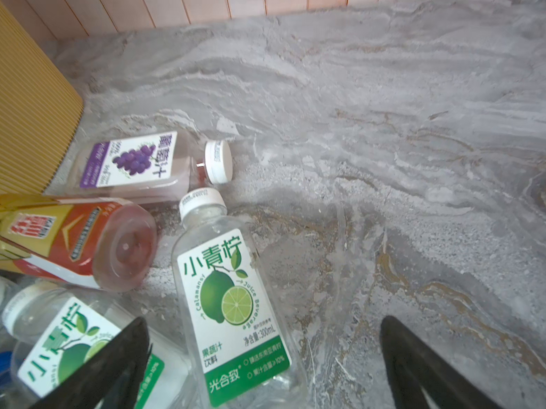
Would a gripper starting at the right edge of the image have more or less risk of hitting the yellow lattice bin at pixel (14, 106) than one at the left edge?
less
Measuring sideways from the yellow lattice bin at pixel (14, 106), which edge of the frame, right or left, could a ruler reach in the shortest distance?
left
